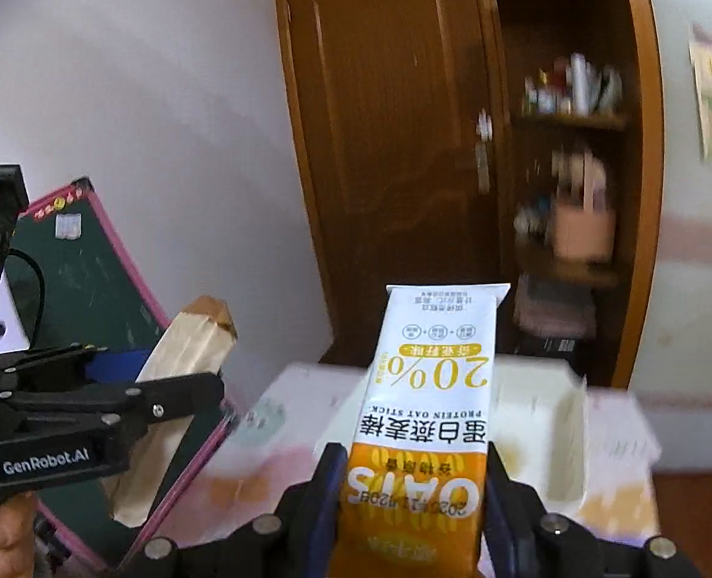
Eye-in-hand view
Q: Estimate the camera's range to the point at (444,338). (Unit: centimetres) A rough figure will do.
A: around 12 centimetres
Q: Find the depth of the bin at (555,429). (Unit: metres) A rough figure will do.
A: around 0.46 metres
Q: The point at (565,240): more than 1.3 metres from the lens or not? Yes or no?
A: no
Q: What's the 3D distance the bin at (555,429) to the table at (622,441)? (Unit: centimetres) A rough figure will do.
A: around 11 centimetres
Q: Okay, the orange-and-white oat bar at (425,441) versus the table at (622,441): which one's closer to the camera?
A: the orange-and-white oat bar
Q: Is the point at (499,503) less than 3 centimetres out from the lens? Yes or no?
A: no
